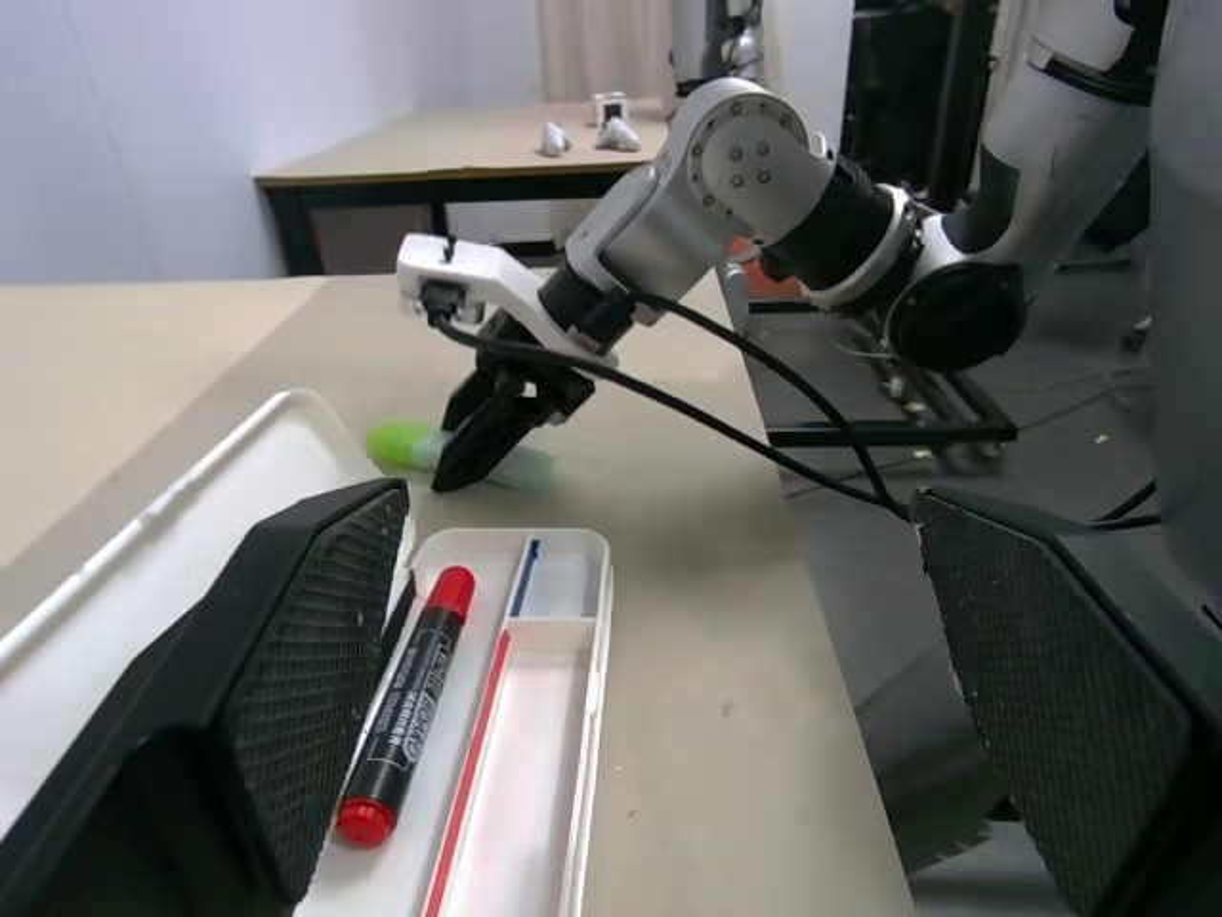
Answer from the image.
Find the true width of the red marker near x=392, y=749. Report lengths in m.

0.017 m

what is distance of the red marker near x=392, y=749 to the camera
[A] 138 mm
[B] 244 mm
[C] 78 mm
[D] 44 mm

B

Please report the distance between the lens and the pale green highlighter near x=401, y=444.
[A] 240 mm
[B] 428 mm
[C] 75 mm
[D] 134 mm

B

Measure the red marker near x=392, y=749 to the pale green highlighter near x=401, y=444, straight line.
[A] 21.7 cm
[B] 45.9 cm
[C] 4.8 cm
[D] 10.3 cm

A

